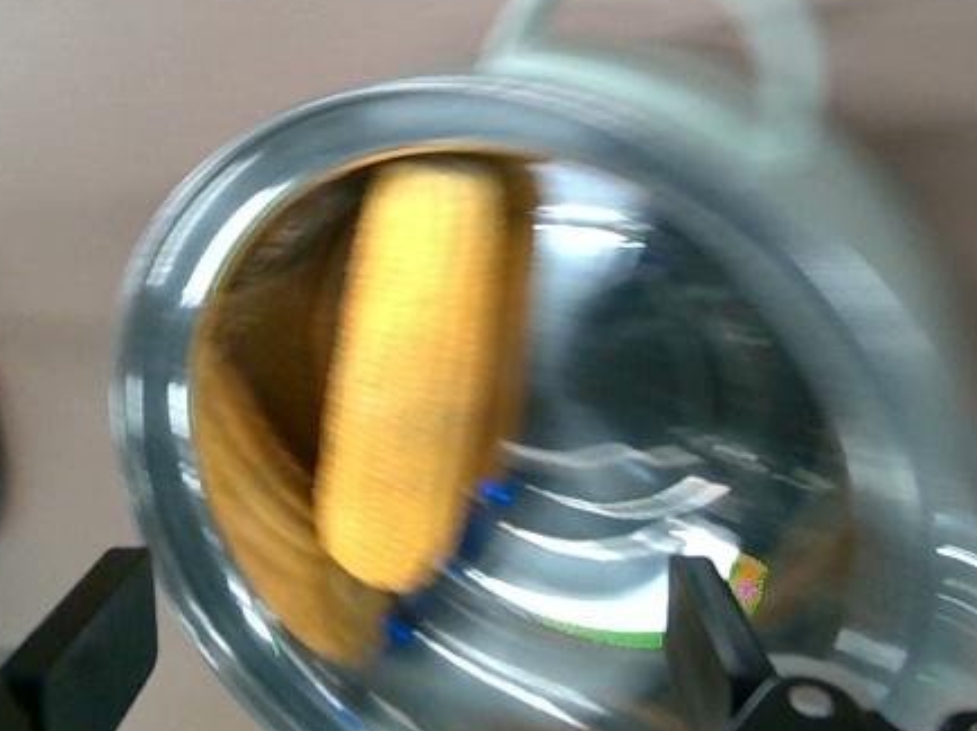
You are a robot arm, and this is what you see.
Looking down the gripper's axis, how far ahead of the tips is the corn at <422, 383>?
Roughly 8.7 centimeters ahead of the tips.
